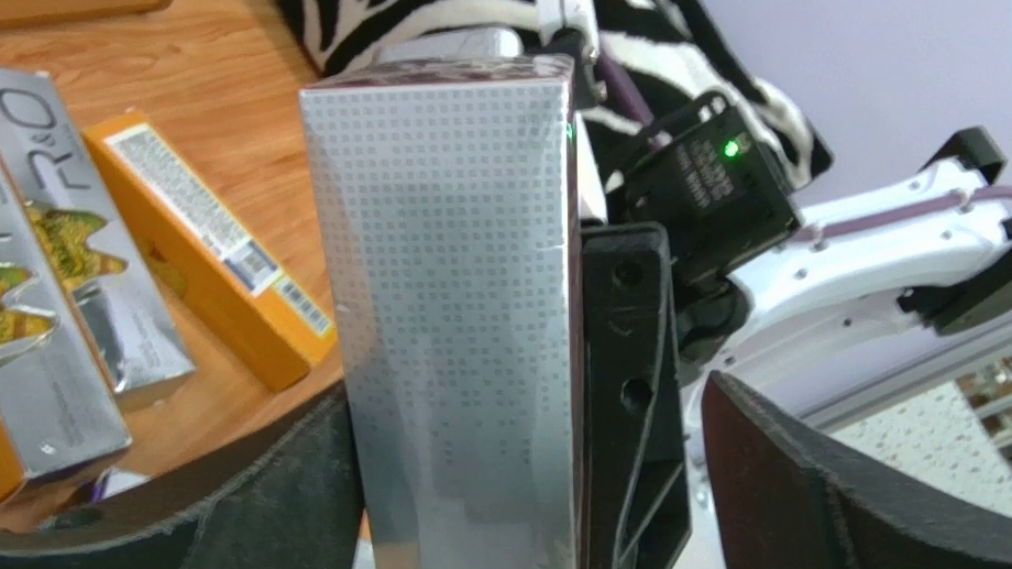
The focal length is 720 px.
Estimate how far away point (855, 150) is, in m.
0.756
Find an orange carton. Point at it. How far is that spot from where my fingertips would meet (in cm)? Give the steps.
Where the fingertips would meet: pixel (541, 391), depth ≈ 14.9 cm
Orange carton: pixel (211, 251), depth ≈ 41.7 cm
Ahead = object depth - fingertip depth = 41.7 - 14.9 = 26.8 cm
Right of the fingertips ≈ -19.5 cm
Down from the fingertips ≈ -4.7 cm
Distance = sqrt(ahead^2 + right^2 + down^2) = sqrt(26.8^2 + (-19.5)^2 + (-4.7)^2) = 33.5 cm
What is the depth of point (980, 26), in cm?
68.7
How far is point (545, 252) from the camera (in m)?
0.106
